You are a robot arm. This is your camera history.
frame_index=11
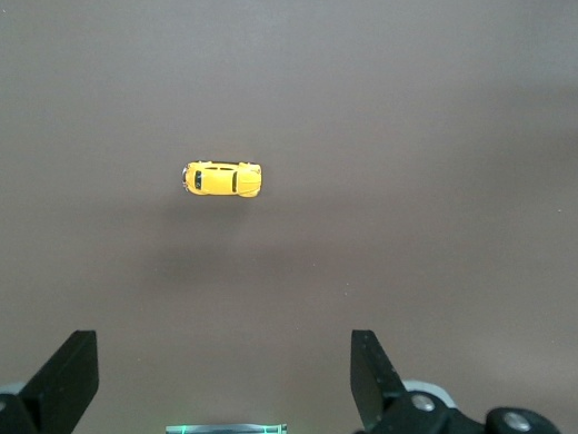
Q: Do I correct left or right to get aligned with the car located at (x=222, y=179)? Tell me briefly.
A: Left, that's it.
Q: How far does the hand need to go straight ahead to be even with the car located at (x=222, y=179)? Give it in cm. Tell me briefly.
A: Something like 42.6 cm.
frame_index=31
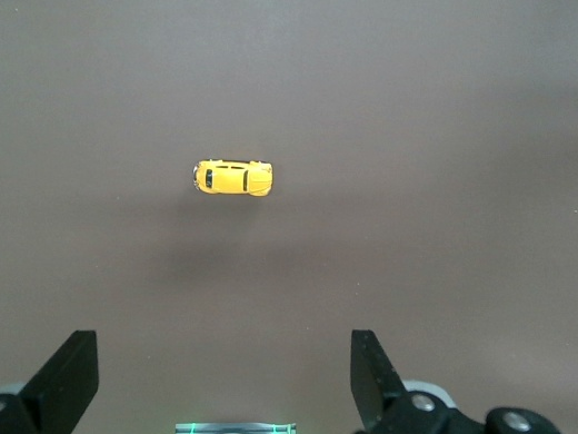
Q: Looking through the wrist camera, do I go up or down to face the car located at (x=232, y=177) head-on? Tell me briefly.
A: Up from the camera's view.
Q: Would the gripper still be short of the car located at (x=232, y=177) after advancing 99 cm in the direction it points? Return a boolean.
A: false
